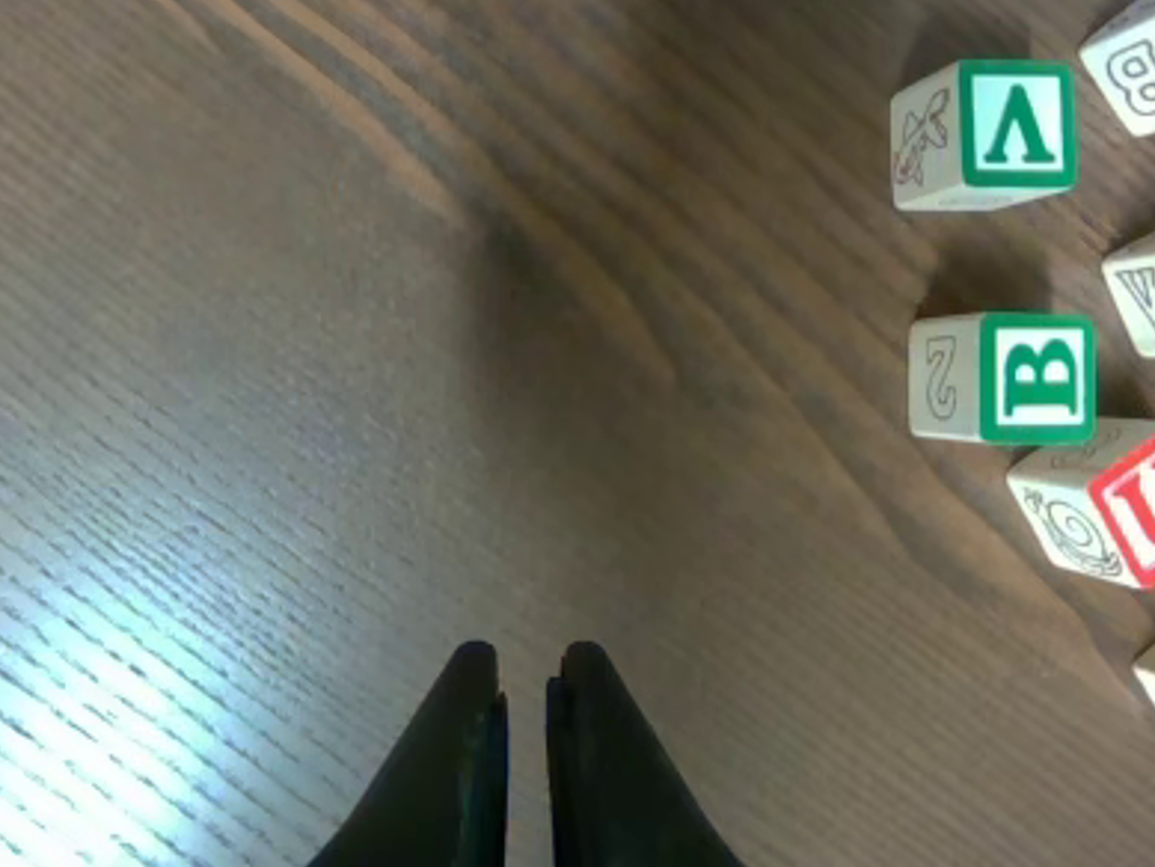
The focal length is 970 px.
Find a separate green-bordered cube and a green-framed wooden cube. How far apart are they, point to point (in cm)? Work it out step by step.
Separate green-bordered cube: pixel (990, 114), depth ≈ 22.4 cm
Green-framed wooden cube: pixel (1002, 366), depth ≈ 22.3 cm
Difference in the image plane ≈ 5.9 cm
Depth difference = 22.4 − 22.3 = 0.1 cm
Total distance = √(difference in the image plane² + depth difference²) = √(5.9² + 0.1²) = 5.9 cm
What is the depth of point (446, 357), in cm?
23.4
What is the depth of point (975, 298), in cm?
25.5
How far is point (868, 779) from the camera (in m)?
0.25
